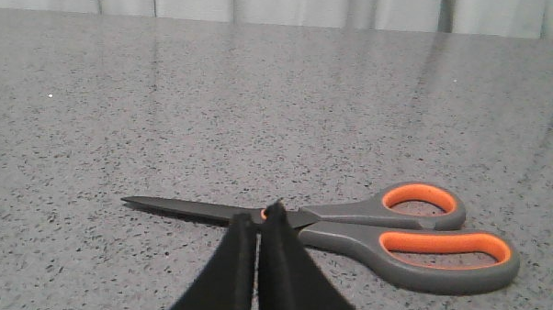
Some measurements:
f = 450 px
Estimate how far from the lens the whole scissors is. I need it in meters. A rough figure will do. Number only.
0.23
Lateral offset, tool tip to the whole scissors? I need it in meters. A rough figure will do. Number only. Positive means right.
0.06
